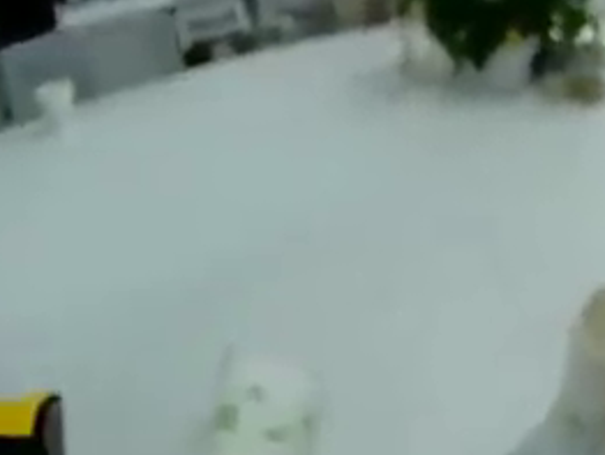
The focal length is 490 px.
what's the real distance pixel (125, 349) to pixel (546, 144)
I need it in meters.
About 0.634 meters
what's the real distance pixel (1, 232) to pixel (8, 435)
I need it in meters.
About 0.589 meters
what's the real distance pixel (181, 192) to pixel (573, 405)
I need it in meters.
About 0.511 meters
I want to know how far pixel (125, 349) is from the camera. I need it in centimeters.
About 39.3 centimeters
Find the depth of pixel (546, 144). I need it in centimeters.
About 67.5 centimeters
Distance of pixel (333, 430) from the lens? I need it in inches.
About 12.6 inches
